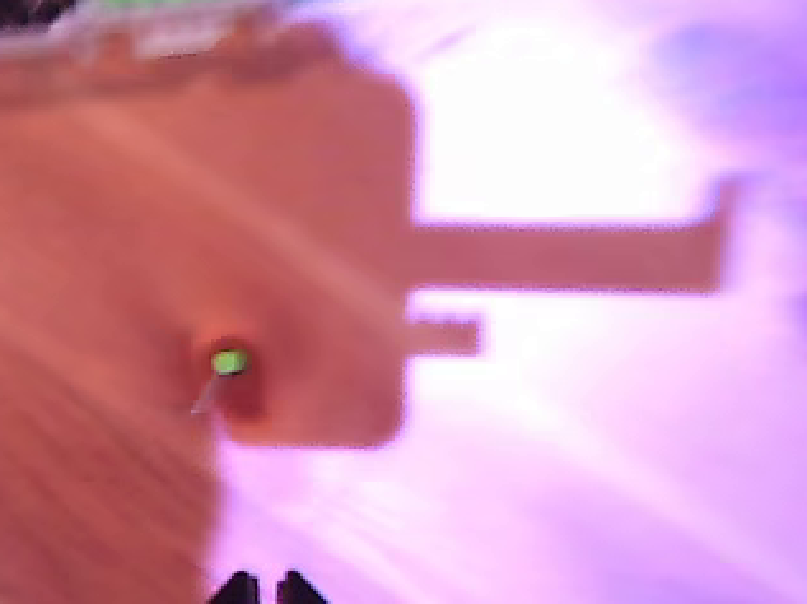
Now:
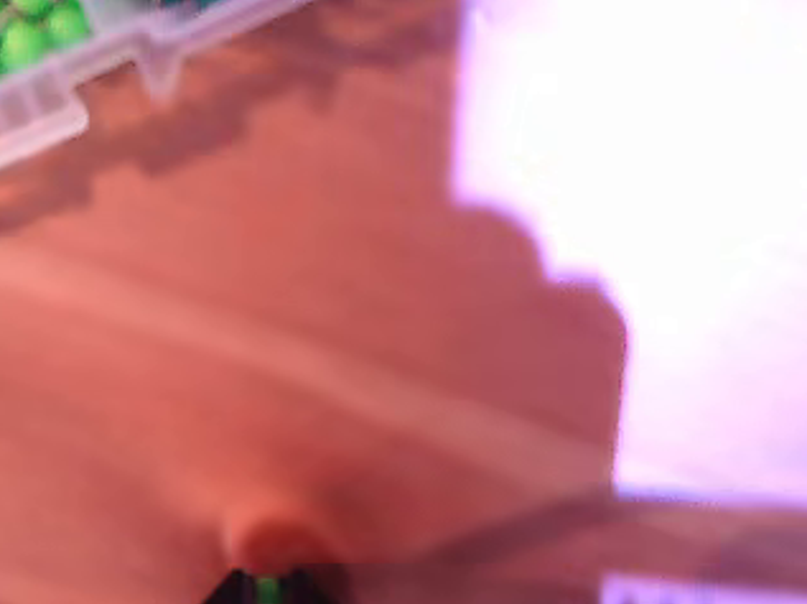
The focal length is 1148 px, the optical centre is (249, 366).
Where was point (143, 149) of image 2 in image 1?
[222, 72]
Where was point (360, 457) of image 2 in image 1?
[300, 306]
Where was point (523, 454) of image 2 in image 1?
[401, 328]
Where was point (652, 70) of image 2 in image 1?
[538, 111]
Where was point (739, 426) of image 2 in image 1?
[530, 339]
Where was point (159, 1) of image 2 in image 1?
out of view
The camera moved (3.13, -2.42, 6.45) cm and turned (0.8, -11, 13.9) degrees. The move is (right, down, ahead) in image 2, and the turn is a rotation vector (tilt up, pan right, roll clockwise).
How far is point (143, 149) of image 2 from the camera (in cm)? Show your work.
Same point in image 1: (222, 72)
Lens distortion: small
Without the rotation = (222, 72) rotated by (-0.8, 11, -13.9) degrees = (373, 75)
Shift in x = 373 - 143 = 230 px
Pixels from centre = 373 - 249 = 124 px
Depth = (focal length * move right - pixels from centre * move ahead) / shift = (1148 * 3.13 - 124 * 6.45) / 230 = (3593.24 - 799.8) / 230 = 2793.44 / 230 = 12.1 cm
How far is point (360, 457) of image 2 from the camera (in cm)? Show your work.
Same point in image 1: (300, 306)
Lens distortion: small
Without the rotation = (300, 306) rotated by (-0.8, 11, -13.9) degrees = (509, 283)
Shift in y = 283 - 457 = -174 px
Pixels from centre = 283 - 366 = -83 px
Depth = (focal length * move down - pixels from centre * move ahead) / shift = (1148 * (-2.42) - (-83) * 6.45) / (-174) = (-2778.16 - (-535.35)) / (-174) = -2242.81 / (-174) = 12.9 cm
